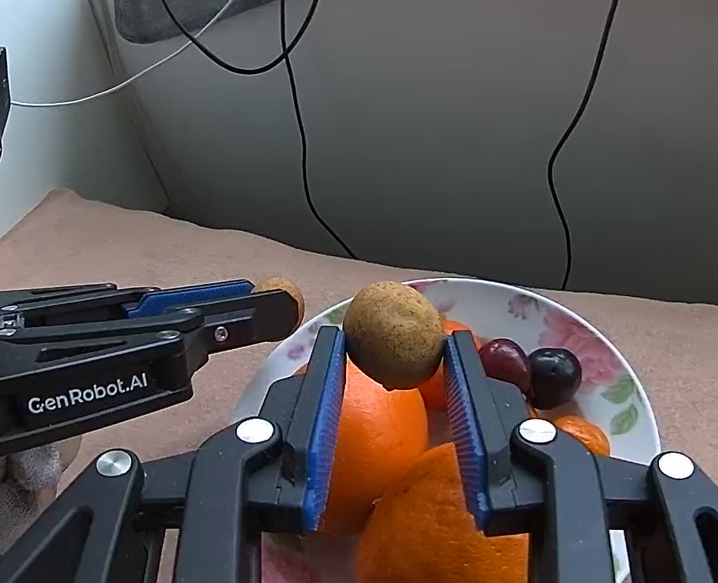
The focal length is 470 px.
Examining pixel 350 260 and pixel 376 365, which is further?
pixel 350 260

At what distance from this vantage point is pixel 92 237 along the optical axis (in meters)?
0.362

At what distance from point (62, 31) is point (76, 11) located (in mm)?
29

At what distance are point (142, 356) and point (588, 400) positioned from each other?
17.2 cm

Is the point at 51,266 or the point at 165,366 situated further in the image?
the point at 51,266

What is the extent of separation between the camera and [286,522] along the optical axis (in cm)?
7.1

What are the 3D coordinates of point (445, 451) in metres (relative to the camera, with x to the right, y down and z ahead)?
(0.024, 0.048, 0.130)

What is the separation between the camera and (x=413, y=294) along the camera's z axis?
11.7 centimetres

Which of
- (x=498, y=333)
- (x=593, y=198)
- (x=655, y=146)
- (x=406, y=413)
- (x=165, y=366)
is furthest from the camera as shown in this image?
(x=593, y=198)

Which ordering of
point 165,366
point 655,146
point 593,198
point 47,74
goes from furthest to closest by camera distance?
point 47,74, point 593,198, point 655,146, point 165,366

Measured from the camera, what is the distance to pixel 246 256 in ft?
1.023

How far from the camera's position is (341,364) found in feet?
0.382

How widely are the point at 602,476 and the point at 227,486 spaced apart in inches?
2.51

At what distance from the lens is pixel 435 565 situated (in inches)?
3.87

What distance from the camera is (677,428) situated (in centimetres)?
17.8

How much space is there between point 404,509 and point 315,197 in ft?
1.255

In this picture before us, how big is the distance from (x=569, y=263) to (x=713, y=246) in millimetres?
140

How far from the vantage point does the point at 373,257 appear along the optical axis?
0.494m

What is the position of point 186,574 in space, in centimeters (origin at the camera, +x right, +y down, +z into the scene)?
(-2.3, 3.9, 5.1)

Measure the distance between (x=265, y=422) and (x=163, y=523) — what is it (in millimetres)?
28

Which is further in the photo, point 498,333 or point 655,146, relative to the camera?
point 655,146

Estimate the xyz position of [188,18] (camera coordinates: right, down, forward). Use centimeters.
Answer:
(-16.6, -24.8, 36.0)

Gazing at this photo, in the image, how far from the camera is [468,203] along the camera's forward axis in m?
0.395
